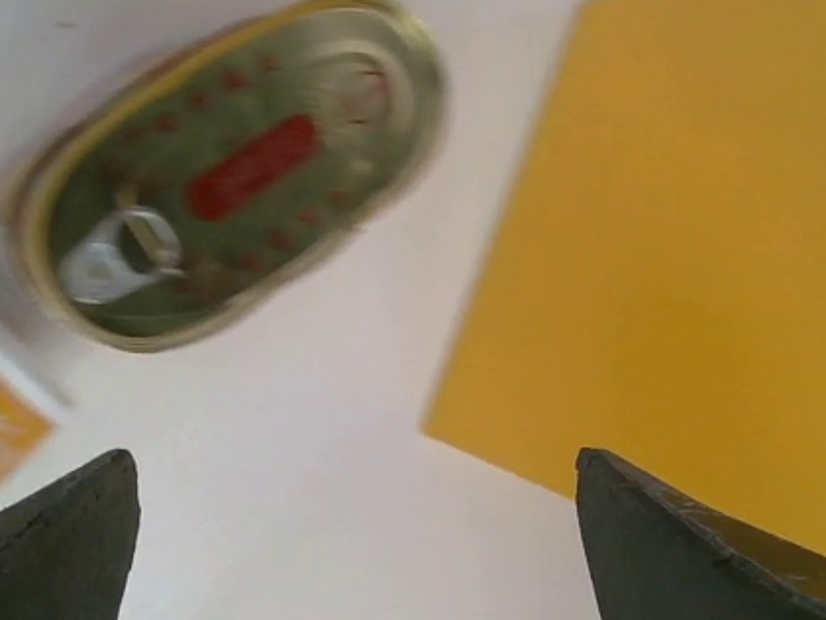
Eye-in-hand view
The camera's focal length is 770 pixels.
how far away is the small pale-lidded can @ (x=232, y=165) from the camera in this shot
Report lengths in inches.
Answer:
9.1 in
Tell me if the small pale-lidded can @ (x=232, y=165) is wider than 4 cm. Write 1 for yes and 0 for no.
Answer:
1
